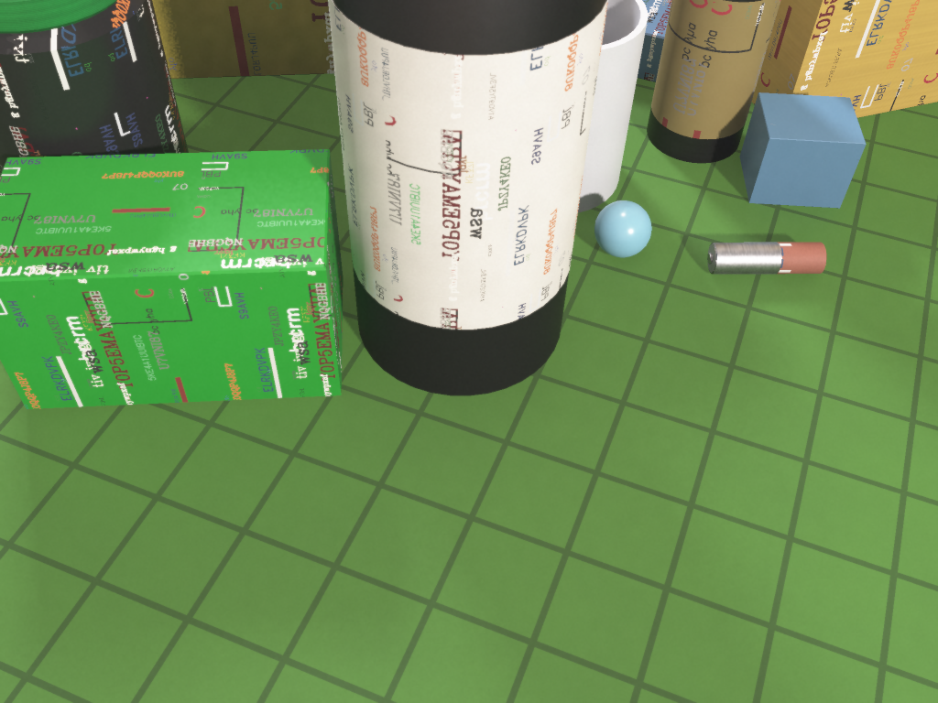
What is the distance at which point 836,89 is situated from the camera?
0.499m

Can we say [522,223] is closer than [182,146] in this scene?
Yes

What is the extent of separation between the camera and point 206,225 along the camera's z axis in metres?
0.347

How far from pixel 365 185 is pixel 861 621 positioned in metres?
0.225

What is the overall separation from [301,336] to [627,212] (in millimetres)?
159

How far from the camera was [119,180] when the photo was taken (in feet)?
1.189

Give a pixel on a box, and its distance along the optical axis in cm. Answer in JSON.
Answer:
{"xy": [169, 277], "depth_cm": 33.2}

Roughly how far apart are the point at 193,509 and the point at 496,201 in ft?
0.515

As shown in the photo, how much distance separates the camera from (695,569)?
34.1 centimetres

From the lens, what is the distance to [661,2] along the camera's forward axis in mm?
542

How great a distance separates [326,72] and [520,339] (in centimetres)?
24.1

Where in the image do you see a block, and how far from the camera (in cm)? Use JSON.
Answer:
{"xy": [801, 150], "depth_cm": 44.8}

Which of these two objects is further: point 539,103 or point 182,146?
point 182,146

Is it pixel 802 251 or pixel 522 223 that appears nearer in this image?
pixel 522 223

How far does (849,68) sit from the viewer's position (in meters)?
0.491

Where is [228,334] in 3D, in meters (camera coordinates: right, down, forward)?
(-0.088, -0.006, 0.356)

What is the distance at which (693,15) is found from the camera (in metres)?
0.439

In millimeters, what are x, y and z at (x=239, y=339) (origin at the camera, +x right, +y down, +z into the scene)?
(-85, -5, 358)

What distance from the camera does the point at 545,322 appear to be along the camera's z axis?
1.245 ft
